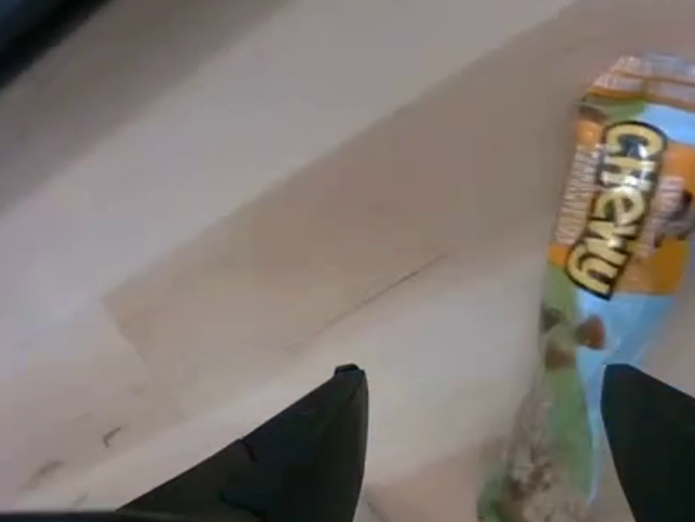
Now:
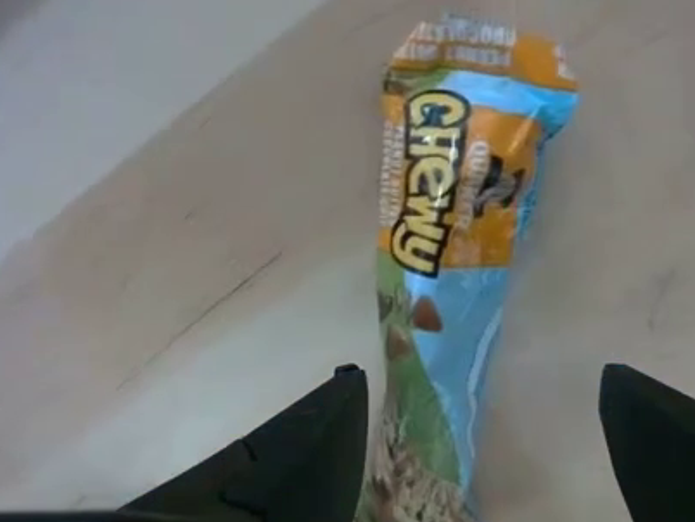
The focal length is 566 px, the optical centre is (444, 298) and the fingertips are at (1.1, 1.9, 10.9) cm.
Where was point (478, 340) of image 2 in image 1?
[629, 359]
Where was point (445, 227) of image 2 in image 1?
[626, 254]
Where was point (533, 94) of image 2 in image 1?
out of view
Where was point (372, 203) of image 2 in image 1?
[548, 217]
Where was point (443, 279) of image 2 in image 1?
[616, 302]
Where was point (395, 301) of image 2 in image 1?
[562, 316]
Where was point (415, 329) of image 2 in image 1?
[579, 345]
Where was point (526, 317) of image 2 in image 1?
[689, 346]
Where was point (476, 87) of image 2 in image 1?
[675, 122]
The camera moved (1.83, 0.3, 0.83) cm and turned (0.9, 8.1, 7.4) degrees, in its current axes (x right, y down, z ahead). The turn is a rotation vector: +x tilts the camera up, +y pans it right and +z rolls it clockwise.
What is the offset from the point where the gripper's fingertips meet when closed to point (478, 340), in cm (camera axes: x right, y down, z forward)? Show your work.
In image 1: (629, 359)
Lens distortion: small
Without the rotation = (629, 359) rotated by (-0.9, -8.1, -7.4) degrees = (551, 347)
Shift in x = 551 − 478 = 73 px
Pixels from centre = 551 − 444 = 107 px
Depth = (focal length × move right − pixels from centre × move ahead) / shift = (566 × 1.83 − 107 × 0.83) / 73 = (1035.78 − 88.81) / 73 = 946.97 / 73 = 13.0 cm
Right of the camera = (x − centre x) × depth / focal length = (478 − 444) × 13.0 / 566 = 0.8 cm
Down from the camera = (y − centre y) × depth / focal length = (340 − 298) × 13.0 / 566 = 1.0 cm
Offset = (right, down, depth) − fingertips = (0.8, 1.0, 13.0) − (1.1, 1.9, 10.9) = (-0.3, -0.9, 2.1) cm
Is that point where the fingertips would close? no
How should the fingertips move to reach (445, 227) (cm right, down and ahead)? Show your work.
In image 1: (626, 254)
Lens distortion: small
Without the rotation = (626, 254) rotated by (-0.9, -8.1, -7.4) degrees = (535, 247)
Shift in x = 535 − 445 = 90 px
Pixels from centre = 535 − 444 = 91 px
Depth = (focal length × move right − pixels from centre × move ahead) / shift = (566 × 1.83 − 91 × 0.83) / 90 = (1035.78 − 75.53) / 90 = 960.25 / 90 = 10.7 cm
Right of the camera = (x − centre x) × depth / focal length = (445 − 444) × 10.7 / 566 = 0.0 cm
Down from the camera = (y − centre y) × depth / focal length = (227 − 298) × 10.7 / 566 = -1.3 cm
Offset = (right, down, depth) − fingertips = (0.0, -1.3, 10.7) − (1.1, 1.9, 10.9) = (-1.1, -3.2, -0.2) cm
Is that point where the fingertips would close? no
